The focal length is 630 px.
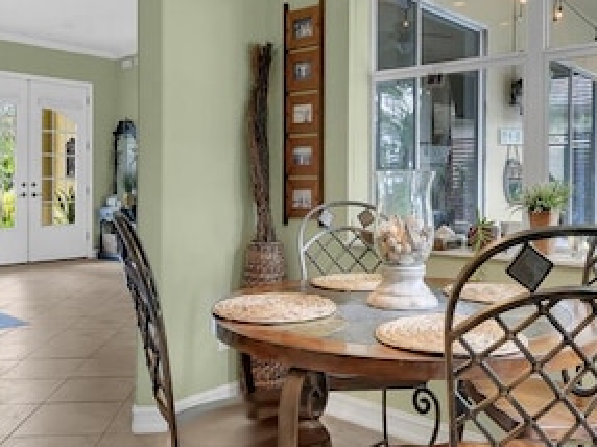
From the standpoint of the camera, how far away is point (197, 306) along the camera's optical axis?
3.16m

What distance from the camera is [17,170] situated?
805 centimetres

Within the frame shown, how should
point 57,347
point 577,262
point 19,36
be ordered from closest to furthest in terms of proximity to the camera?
1. point 577,262
2. point 57,347
3. point 19,36

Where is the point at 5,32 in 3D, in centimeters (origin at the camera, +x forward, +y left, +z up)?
(765, 357, 235)

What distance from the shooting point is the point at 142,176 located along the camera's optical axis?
9.85 ft

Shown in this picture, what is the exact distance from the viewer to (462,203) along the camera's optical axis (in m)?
2.93

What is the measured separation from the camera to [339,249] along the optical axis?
315 centimetres

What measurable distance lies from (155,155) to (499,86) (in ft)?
5.27

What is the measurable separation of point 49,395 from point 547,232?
10.1ft

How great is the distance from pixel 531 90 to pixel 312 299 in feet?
4.56

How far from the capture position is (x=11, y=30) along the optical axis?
25.0ft

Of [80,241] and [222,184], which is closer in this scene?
[222,184]

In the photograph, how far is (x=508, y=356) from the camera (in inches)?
50.7

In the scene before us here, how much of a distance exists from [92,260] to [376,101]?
658 cm

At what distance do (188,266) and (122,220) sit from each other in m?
1.47

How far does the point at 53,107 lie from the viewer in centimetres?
831

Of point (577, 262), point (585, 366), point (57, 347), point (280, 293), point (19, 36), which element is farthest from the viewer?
point (19, 36)

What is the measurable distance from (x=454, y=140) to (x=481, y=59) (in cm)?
40

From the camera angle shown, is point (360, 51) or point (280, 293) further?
point (360, 51)

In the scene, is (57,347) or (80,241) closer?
(57,347)

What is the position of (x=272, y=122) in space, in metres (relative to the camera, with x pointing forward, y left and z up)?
(3.40, 0.14, 0.56)

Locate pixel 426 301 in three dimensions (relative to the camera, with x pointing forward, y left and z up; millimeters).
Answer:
(1780, -365, -216)

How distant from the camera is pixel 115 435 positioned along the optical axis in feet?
9.63
